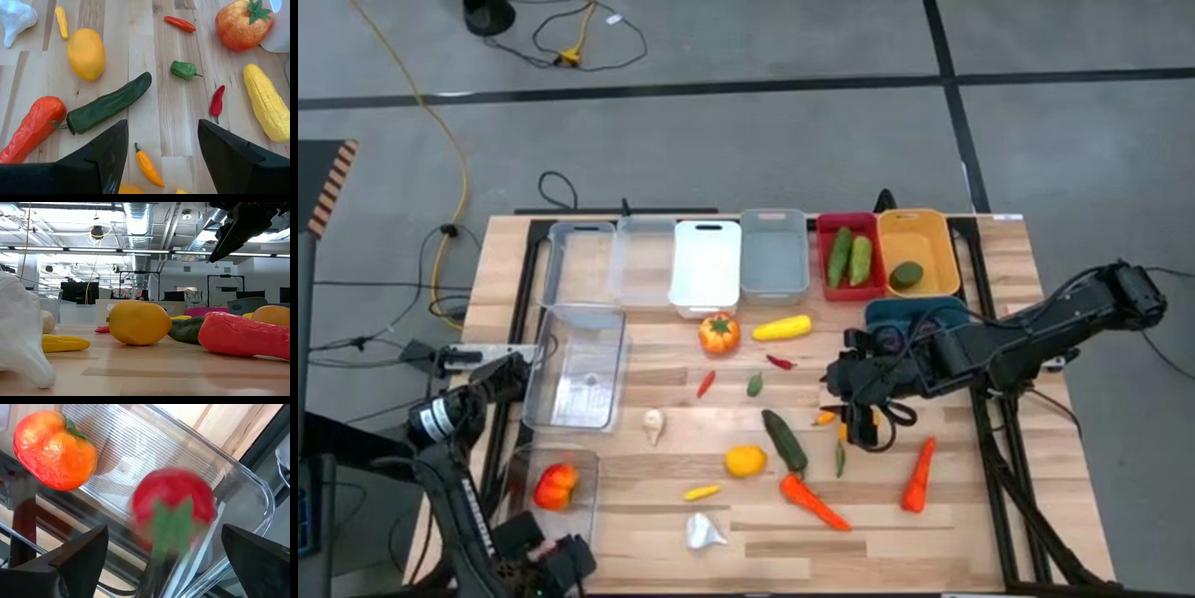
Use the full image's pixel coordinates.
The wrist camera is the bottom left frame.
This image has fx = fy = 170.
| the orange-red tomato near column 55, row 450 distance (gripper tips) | 12.6 centimeters |
